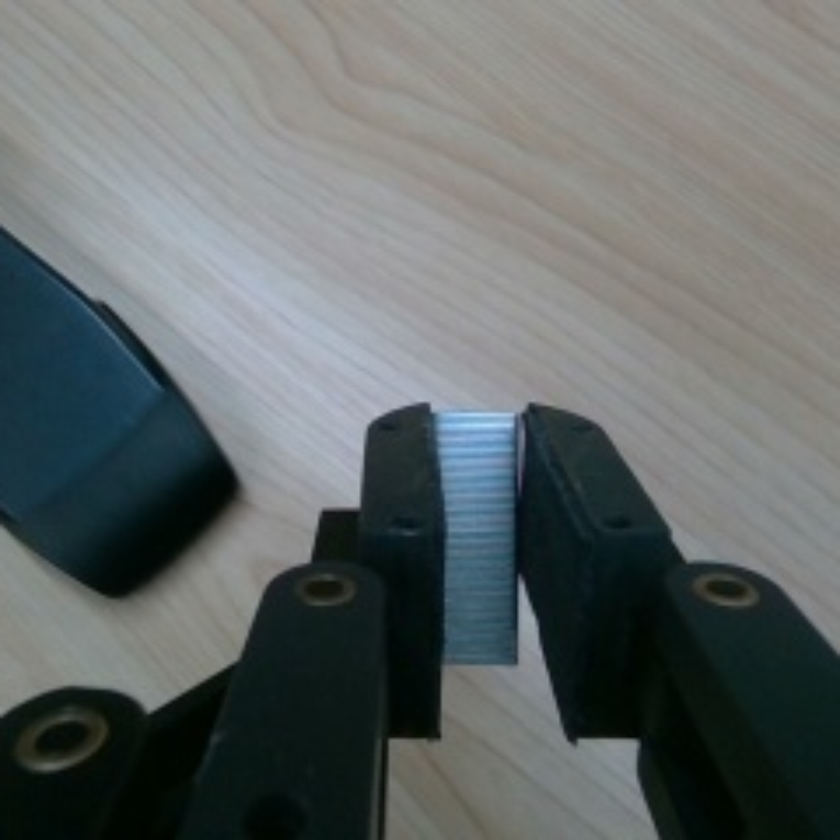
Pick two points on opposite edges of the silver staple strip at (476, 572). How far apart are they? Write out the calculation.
Actual span ≈ 3.4 cm
Opposite edges: (476, 414), (476, 663)
Span in the image = 663 - 414 = 249 px
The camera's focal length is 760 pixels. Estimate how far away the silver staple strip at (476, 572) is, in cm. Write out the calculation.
Depth = focal length × actual span / span in the image = 760 × 3.4 / 249 = 10.4 cm
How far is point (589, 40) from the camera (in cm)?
22.4
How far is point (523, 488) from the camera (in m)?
0.104
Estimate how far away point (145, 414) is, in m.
0.172
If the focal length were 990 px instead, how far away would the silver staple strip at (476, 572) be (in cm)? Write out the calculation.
Depth = focal length × actual span / span in the image = 990 × 3.4 / 249 = 13.5 cm
